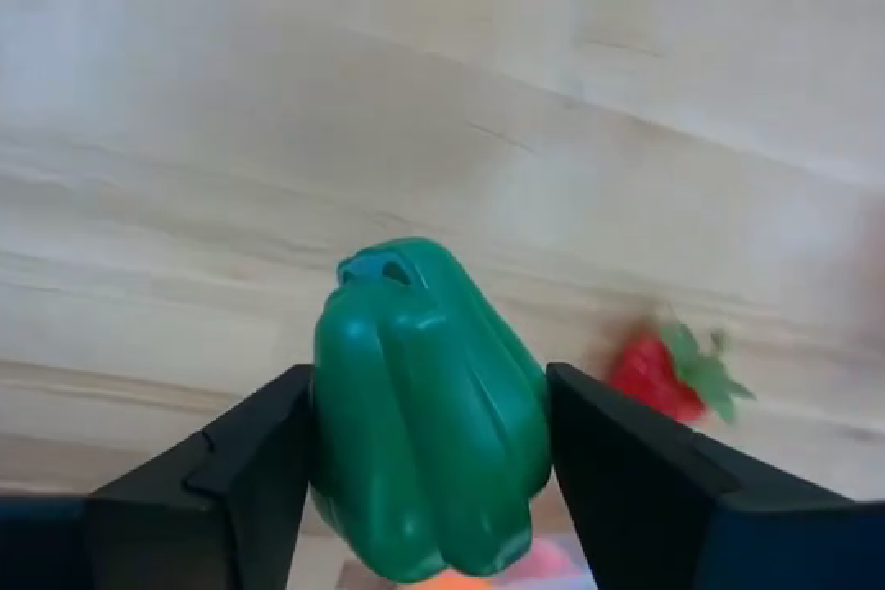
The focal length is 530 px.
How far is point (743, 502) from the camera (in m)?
0.06
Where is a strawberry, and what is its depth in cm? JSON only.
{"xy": [672, 376], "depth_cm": 17.9}
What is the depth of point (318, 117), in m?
0.14
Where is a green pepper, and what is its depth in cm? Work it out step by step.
Location: (431, 459)
Edge pixels: (315, 410), (546, 410)
Apparent span = 546 − 315 = 231 px
Real span ≈ 3.9 cm
Depth = focal length × real span ÷ apparent span = 530 × 3.9 ÷ 231 = 8.9 cm
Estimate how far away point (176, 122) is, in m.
0.14
